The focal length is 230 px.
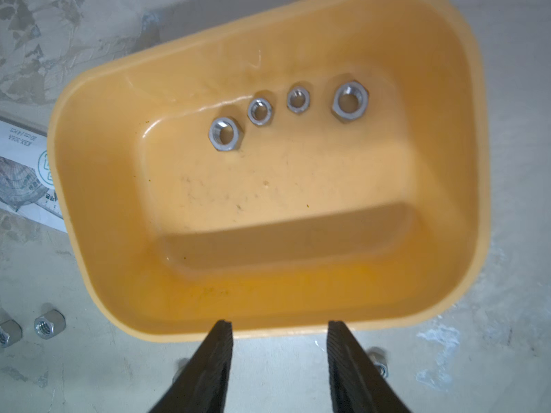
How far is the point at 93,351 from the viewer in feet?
0.860

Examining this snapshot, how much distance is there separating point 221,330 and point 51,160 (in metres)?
0.154

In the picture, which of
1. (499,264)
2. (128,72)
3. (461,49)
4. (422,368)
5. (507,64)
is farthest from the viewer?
(422,368)

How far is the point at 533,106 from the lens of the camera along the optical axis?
6.17 inches

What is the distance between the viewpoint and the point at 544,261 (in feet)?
0.565

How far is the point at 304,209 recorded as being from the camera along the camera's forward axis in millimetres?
192

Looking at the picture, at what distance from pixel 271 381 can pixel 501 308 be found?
0.683ft

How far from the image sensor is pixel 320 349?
0.216 meters

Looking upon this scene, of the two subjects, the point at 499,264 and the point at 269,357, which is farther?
the point at 269,357

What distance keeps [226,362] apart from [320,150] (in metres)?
0.144

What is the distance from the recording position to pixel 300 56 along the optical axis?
0.490 feet

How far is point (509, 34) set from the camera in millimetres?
152

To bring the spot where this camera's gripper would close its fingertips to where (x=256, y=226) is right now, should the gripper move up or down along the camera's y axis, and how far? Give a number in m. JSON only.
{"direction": "up", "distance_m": 0.033}

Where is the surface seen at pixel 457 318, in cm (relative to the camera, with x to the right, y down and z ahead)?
(15.1, 8.6, 19.0)

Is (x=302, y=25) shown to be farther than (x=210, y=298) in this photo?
No

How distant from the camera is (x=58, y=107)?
0.142 m

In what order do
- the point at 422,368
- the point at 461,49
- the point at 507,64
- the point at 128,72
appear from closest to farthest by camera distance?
the point at 461,49
the point at 128,72
the point at 507,64
the point at 422,368

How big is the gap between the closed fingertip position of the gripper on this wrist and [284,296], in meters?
0.076

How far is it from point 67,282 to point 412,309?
0.324 meters

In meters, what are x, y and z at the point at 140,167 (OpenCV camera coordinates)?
(-0.119, -0.033, 0.207)

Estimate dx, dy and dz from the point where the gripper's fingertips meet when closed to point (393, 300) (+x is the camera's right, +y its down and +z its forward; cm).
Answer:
(7.0, 0.4, 4.6)

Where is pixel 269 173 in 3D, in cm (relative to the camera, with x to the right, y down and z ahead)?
(-0.5, -2.6, 19.2)

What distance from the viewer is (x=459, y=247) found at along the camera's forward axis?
0.127 meters

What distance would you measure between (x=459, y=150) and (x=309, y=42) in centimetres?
10.0

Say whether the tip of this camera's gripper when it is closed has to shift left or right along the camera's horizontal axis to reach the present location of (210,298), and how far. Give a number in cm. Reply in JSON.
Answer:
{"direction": "left", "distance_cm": 5.4}

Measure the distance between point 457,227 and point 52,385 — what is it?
440 millimetres
